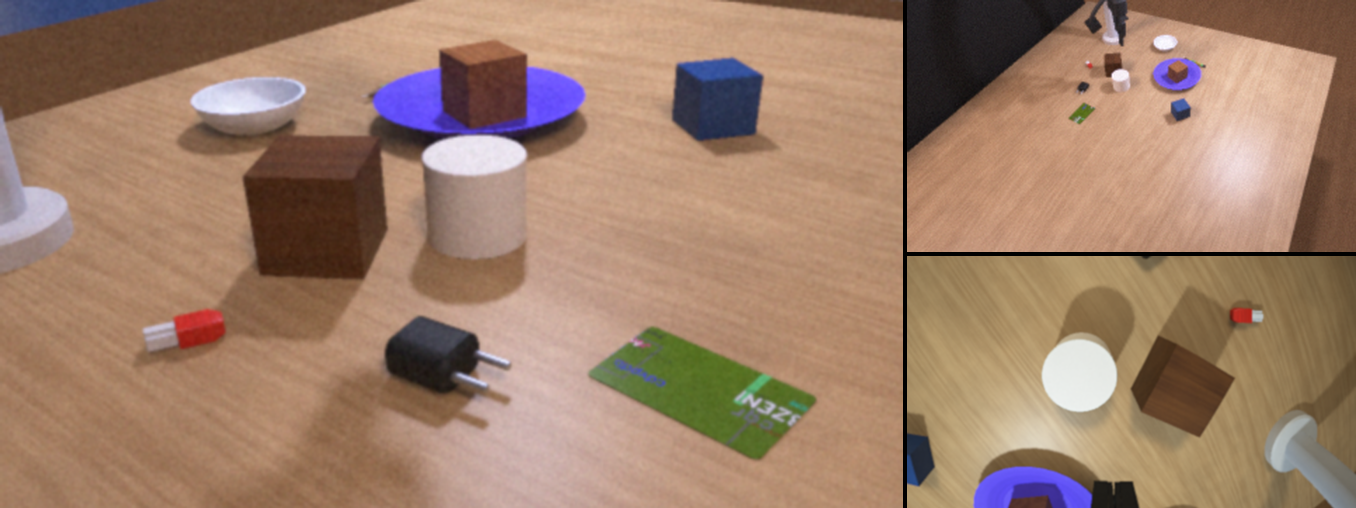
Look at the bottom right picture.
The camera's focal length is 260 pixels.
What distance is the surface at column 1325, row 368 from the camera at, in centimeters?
30
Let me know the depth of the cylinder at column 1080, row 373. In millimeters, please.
204
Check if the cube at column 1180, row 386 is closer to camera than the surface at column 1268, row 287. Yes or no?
Yes
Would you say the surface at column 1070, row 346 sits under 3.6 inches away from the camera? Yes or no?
No
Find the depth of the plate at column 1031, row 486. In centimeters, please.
28
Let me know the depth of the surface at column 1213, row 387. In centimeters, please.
22
